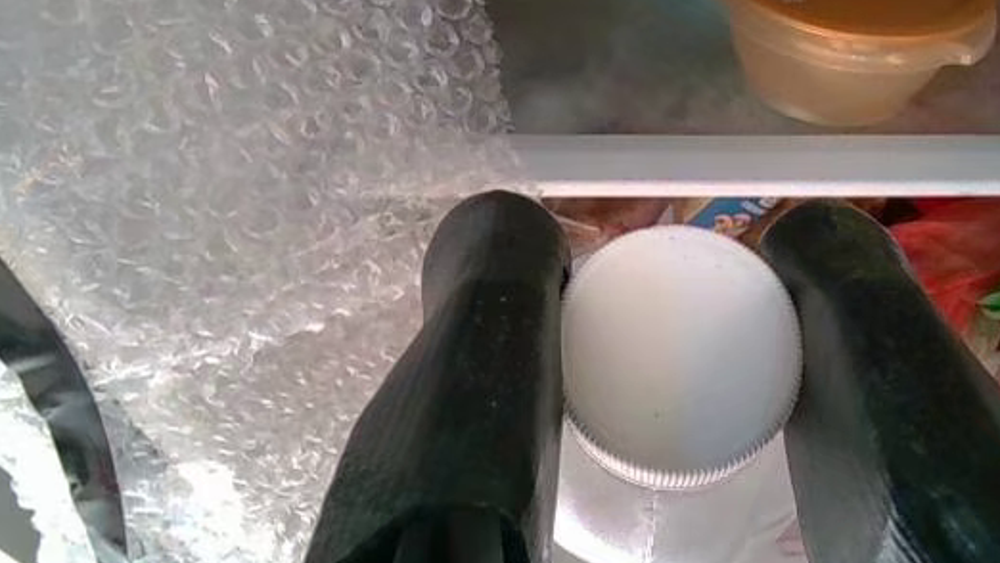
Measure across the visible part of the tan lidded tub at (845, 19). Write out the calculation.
True size ≈ 11.9 cm
Opposite edges: (728, 19), (997, 19)
Apparent size = 997 − 728 = 269 px
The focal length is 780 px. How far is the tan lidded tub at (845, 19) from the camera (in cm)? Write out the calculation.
Depth = focal length × true size / apparent size = 780 × 11.9 / 269 = 34.5 cm
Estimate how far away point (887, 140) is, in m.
0.367
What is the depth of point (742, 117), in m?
0.379
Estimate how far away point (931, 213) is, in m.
0.469
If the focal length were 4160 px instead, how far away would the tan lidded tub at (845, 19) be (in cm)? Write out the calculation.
Depth = focal length × true size / apparent size = 4160 × 11.9 / 269 = 184.0 cm
